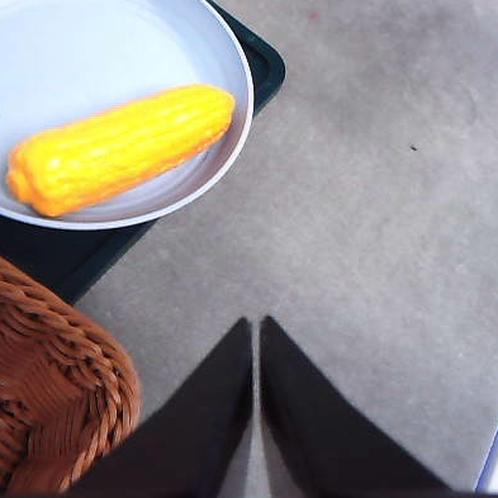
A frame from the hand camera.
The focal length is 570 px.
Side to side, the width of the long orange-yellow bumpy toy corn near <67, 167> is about 0.045 m.
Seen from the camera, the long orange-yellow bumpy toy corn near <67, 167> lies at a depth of 0.299 m.
